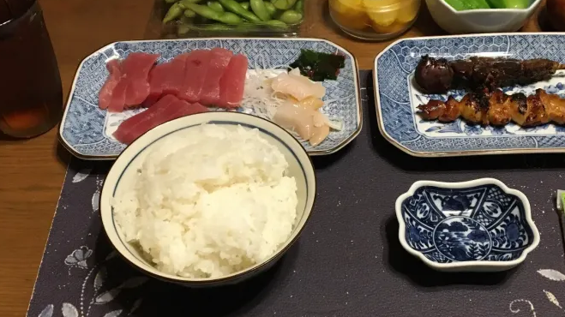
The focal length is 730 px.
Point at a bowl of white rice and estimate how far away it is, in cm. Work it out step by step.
Pixel: (207, 199)
Endpoints: (103, 221), (314, 175)
Span in pixels = √((314 − 103)² + (221 − 175)²) = 216 px
Physical span ≈ 13.9 cm
Distance = focal length × physical span / span in pixels = 730 × 13.9 / 216 = 47.0 cm
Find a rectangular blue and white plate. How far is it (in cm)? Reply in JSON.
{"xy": [531, 139], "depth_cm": 55.3}
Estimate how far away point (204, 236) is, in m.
0.452
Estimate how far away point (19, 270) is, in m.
0.495
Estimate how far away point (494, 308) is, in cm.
46.8
